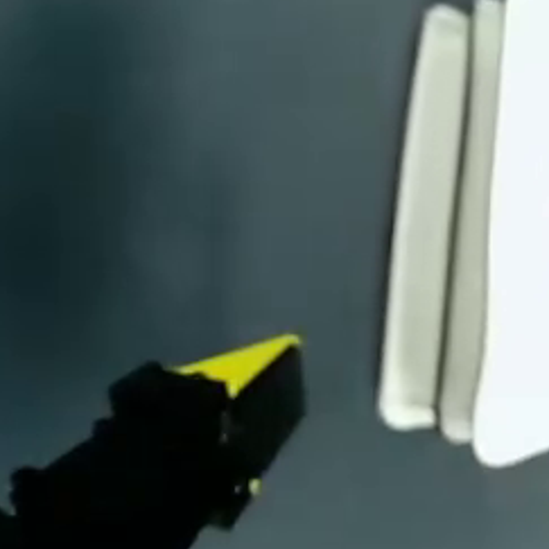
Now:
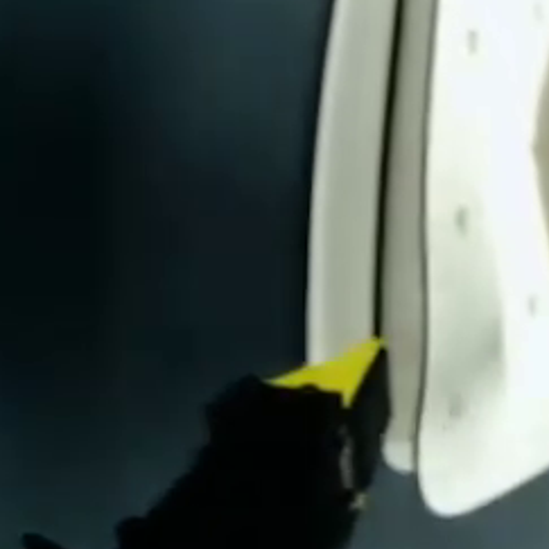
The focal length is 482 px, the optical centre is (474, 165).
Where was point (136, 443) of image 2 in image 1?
hidden
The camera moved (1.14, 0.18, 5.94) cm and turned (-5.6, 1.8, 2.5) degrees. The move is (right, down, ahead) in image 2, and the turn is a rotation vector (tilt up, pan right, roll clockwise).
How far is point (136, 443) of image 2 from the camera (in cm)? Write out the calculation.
Match in image 1: hidden, so can't triangulate
Depth ≈ 9.7 cm
